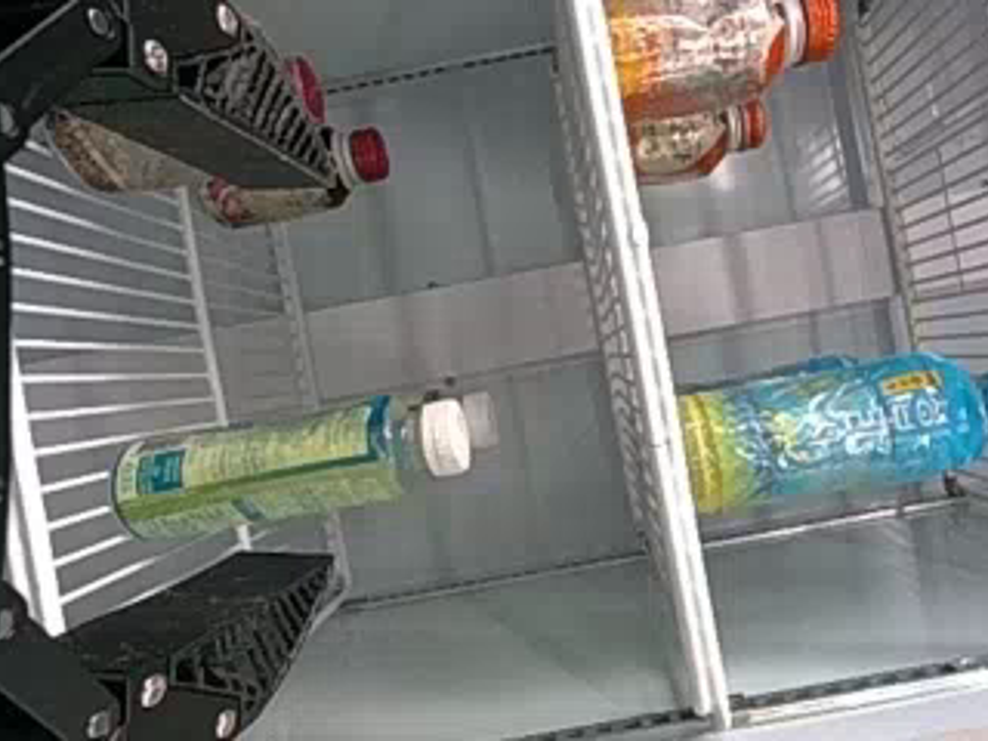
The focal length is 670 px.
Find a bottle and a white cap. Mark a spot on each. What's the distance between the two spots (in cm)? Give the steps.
Bottle: pixel (881, 424), depth ~ 33.1 cm
White cap: pixel (446, 433), depth ~ 34.8 cm
Difference in the image plane ~ 21.9 cm
Depth difference = 34.8 - 33.1 = 1.7 cm
Total distance = sqrt(difference in the image plane**2 + depth difference**2) = sqrt(21.9**2 + 1.7**2) = 22.0 cm
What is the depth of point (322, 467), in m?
0.336
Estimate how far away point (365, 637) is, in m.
0.526
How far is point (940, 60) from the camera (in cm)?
54.1
